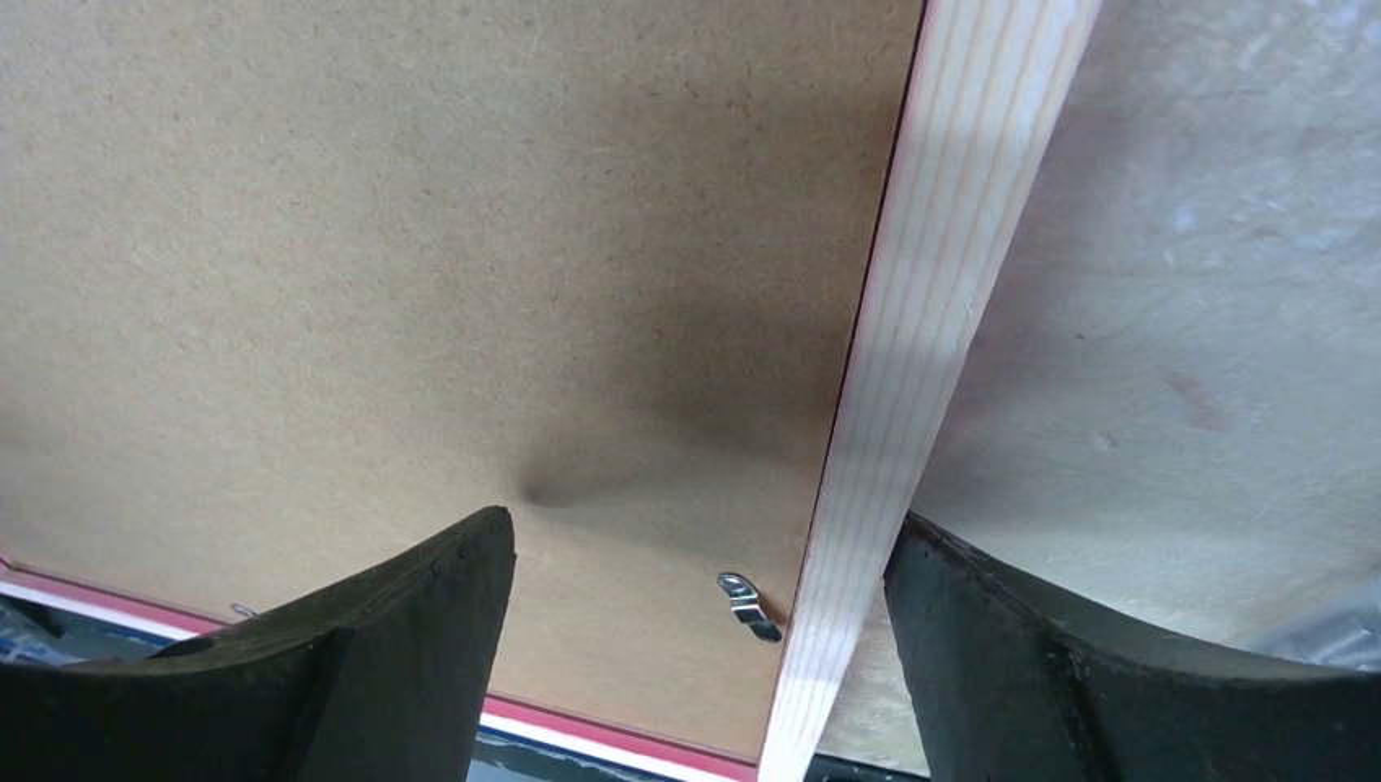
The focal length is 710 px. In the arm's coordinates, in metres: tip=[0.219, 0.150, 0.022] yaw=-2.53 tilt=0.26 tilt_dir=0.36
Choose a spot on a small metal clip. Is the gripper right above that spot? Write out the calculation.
Small metal clip: at (745, 606)
Going straight down, the gripper lands at: (702, 500)
Offset right in the image ≈ 0.010 m
Offset up in the image ≈ -0.039 m
Image right, in the arm's axes = (cos(yaw), sin(yaw)) = (cos(-2.53), sin(-2.53)) = (-0.819, -0.574)
Image up, in the arm's axes = (-sin(yaw), cos(yaw)) = (0.574, -0.819)
Move = offset right × image right + offset up × image up = 0.010 × (-0.819, -0.574) + (-0.039) × (0.574, -0.819) = (-0.031, 0.026) m
New position = tip + move = (0.219, 0.150) + (-0.031, 0.026) = (0.188, 0.176) m
Distance to move = √((-0.031)² + 0.026²) = 0.040 m
Lined up (within 0.02 m)? 0.040 ≥ 0.02, so no
